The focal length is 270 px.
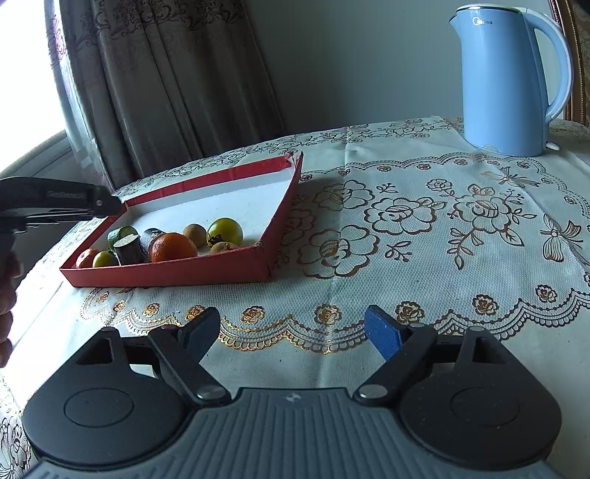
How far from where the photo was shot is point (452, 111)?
0.815 meters

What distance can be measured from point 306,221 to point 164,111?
82.1cm

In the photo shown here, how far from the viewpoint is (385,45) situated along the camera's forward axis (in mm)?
788

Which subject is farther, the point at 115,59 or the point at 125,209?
the point at 115,59

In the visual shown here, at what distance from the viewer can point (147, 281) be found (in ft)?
0.783

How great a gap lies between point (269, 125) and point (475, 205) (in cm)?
119.2

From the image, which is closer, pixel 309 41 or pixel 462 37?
pixel 462 37

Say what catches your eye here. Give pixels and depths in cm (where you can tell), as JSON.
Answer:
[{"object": "curtain", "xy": [166, 80], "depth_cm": 76.5}, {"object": "table", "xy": [442, 228], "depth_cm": 21.0}, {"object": "tray", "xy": [177, 274], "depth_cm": 22.1}, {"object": "yellow-green tomato", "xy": [224, 231], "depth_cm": 24.2}, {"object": "light blue electric kettle", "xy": [512, 77]}]

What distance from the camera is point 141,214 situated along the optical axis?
1.382 feet

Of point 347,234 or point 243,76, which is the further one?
point 243,76

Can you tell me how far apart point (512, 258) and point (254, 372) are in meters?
0.200

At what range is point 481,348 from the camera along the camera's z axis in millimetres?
73

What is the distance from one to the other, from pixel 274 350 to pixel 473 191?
24.9 centimetres

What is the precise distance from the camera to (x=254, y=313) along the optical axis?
0.618ft

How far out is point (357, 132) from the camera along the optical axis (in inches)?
19.05

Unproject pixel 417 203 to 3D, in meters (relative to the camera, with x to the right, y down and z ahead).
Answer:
(0.121, -0.041, 0.248)

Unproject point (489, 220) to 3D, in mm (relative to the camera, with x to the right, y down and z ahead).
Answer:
(175, -23, 199)

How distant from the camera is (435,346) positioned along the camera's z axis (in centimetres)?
8.0
